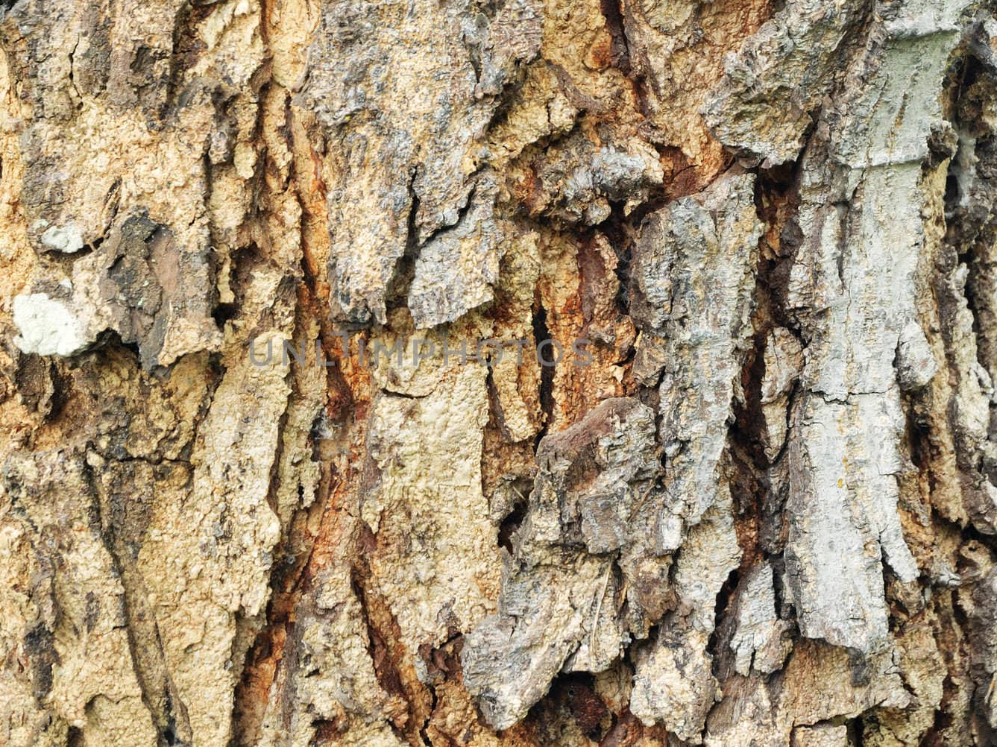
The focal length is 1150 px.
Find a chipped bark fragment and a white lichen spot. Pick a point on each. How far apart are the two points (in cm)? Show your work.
Chipped bark fragment: pixel (699, 329), depth: about 37.8 cm
White lichen spot: pixel (46, 326), depth: about 38.4 cm
Difference in the image plane: about 21.7 cm
Depth difference = 38.4 - 37.8 = 0.6 cm
Total distance = sqrt(difference in the image plane^2 + depth difference^2) = sqrt(21.7^2 + 0.6^2) = 21.7 cm
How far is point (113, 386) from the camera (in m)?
0.393
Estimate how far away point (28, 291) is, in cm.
38.8
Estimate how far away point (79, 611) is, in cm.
39.2
